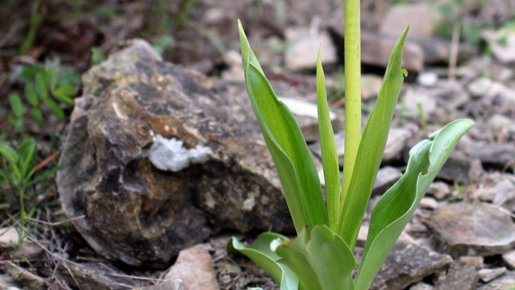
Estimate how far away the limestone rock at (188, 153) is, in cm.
90.4
